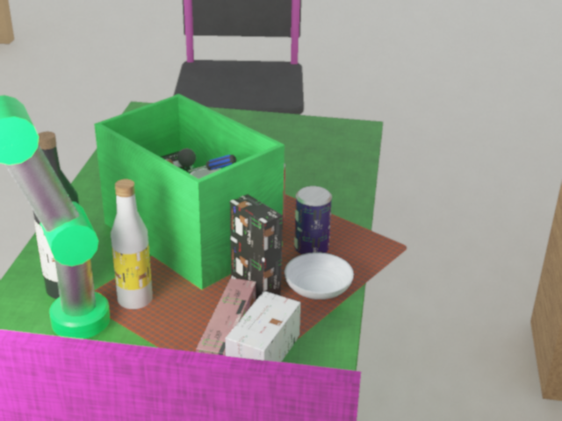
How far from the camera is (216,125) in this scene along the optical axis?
1616mm

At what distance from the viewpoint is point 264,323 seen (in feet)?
4.30

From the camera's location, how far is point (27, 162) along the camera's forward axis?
1.20 meters

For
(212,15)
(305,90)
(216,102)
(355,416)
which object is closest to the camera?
(355,416)

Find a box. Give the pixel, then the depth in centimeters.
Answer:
[266, 330], 129.7 centimeters

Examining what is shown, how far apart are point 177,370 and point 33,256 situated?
0.73 meters

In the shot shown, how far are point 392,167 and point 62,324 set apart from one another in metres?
2.19

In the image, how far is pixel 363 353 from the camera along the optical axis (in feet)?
7.96

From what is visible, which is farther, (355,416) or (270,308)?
(270,308)

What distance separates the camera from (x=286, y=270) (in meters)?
1.50

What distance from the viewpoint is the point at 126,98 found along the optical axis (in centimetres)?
389.5

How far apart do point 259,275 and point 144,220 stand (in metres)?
0.26

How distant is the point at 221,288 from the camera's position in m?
1.50

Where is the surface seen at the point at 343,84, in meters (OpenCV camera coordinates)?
(0.304, -0.610, 4.078)

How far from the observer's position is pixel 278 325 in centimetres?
130.7

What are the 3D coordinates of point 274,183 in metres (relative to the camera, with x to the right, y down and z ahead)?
(-0.012, -0.049, 1.527)

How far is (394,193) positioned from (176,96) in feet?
5.47

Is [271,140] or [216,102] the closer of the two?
[271,140]
